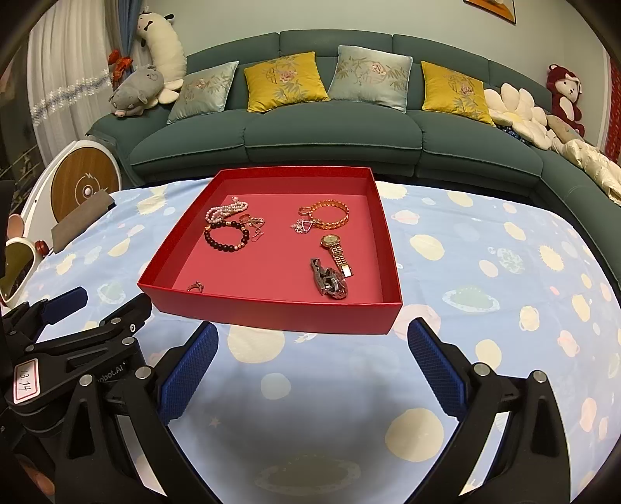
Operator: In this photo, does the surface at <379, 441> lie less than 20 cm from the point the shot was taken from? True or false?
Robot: true
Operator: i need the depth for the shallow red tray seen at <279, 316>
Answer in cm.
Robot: Its depth is about 19 cm.
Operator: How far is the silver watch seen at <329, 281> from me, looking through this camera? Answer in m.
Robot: Somewhere near 0.23 m.
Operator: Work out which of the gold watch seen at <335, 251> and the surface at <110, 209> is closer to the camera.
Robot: The gold watch seen at <335, 251> is nearer the lens.
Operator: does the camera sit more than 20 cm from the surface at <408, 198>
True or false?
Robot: true
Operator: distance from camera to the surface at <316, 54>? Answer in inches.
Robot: 42 in, roughly.
